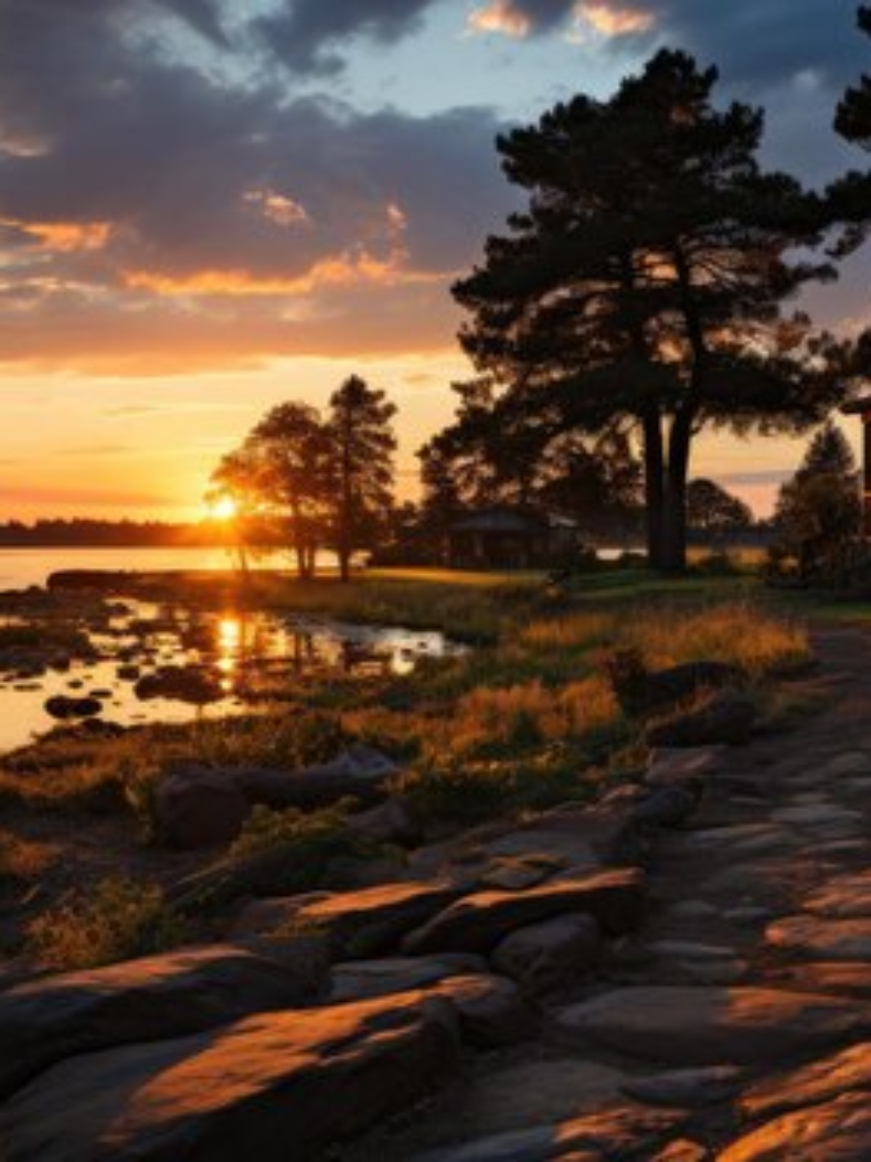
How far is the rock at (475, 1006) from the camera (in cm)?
399.4
